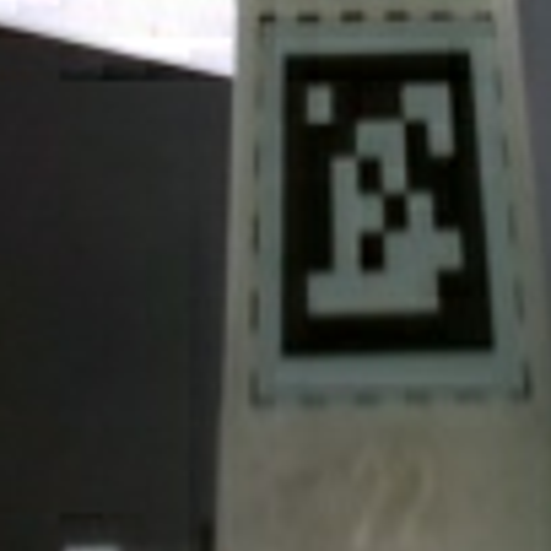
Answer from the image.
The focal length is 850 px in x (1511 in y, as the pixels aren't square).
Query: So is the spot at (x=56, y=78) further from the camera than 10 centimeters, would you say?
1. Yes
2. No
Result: 1. Yes
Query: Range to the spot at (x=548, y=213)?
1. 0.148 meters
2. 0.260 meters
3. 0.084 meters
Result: 2. 0.260 meters
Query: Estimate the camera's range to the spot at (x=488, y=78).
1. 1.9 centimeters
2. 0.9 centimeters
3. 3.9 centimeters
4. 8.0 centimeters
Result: 4. 8.0 centimeters
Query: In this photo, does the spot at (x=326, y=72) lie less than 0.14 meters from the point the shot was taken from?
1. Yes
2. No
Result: 1. Yes
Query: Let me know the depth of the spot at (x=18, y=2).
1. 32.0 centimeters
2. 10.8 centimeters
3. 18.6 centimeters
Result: 3. 18.6 centimeters
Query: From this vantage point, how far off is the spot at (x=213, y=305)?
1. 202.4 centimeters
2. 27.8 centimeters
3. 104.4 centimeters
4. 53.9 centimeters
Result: 2. 27.8 centimeters
